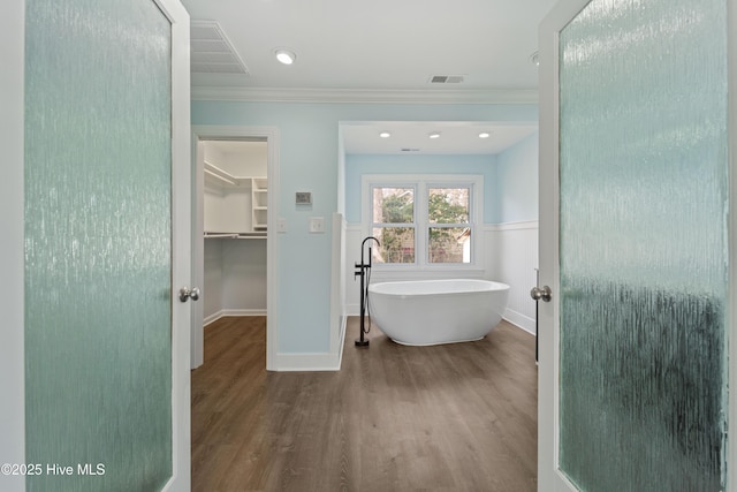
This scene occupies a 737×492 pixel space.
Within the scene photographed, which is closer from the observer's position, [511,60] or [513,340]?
[511,60]

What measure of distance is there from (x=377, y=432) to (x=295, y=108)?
2456 millimetres

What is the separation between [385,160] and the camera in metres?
5.04

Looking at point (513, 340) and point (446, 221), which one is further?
point (446, 221)

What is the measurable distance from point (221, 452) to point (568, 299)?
172cm

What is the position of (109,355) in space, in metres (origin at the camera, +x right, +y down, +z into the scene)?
(-0.66, 0.28, 0.90)

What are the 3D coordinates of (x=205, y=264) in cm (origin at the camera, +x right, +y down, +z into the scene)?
(-201, 23, 436)

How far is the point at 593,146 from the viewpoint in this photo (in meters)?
1.05

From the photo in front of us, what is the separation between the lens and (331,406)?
2238 millimetres

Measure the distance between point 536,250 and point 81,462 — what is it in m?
4.05

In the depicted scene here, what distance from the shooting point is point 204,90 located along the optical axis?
9.38 ft

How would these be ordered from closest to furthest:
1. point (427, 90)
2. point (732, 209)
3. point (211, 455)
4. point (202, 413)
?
point (732, 209) → point (211, 455) → point (202, 413) → point (427, 90)

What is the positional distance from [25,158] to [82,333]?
398mm

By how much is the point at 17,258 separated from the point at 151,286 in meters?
0.49

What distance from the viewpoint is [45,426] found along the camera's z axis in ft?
2.30

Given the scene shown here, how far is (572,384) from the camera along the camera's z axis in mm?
1142

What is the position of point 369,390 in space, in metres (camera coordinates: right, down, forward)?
(0.00, 1.01, 2.48)

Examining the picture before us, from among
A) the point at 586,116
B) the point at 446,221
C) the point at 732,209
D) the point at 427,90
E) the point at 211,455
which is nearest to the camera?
the point at 732,209

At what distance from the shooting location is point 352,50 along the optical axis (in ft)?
7.55

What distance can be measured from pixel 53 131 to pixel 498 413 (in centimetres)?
237

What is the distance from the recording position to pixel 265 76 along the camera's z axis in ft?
8.82

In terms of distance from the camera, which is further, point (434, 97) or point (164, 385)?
point (434, 97)

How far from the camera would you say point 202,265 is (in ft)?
10.2
